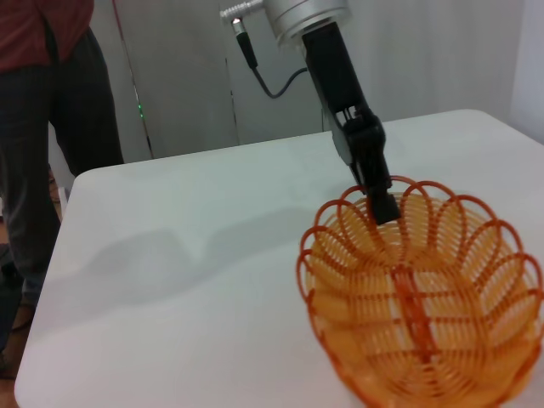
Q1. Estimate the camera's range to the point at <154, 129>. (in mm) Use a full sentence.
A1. Measured from the camera, the point at <154, 129> is 1976 mm away.

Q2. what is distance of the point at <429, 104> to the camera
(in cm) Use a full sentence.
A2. Along the camera's viewing axis, the point at <429, 104> is 114.9 cm out.

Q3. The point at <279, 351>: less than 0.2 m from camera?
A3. Nope.

